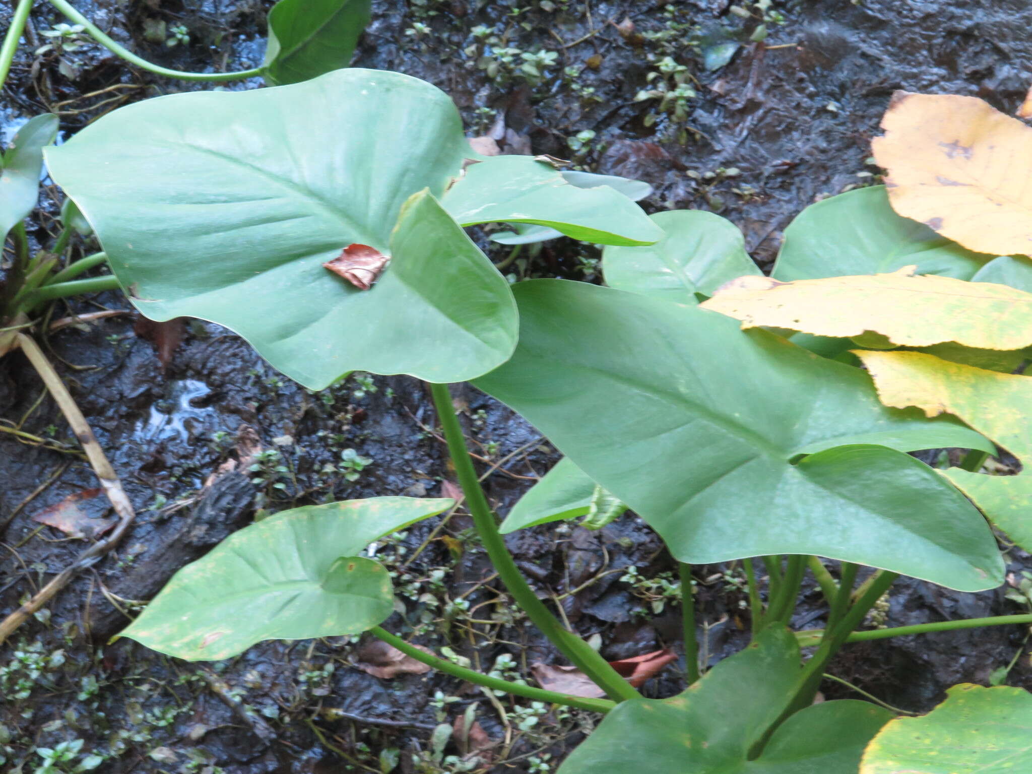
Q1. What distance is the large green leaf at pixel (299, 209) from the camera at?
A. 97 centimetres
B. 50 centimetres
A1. B.

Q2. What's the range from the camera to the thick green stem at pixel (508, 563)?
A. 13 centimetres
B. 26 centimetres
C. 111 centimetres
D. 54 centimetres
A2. D.

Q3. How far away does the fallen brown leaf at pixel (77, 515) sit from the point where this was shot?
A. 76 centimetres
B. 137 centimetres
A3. A.

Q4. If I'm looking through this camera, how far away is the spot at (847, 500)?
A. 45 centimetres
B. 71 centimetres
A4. A.

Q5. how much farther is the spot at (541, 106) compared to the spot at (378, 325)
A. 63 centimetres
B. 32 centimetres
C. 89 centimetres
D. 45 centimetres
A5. D.

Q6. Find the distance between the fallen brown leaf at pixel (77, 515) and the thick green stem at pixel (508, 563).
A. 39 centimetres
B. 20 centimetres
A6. A.

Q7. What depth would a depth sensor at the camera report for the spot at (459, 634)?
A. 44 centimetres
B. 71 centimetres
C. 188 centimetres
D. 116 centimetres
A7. B.

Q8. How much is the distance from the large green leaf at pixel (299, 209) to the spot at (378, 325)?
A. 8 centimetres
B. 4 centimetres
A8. A.

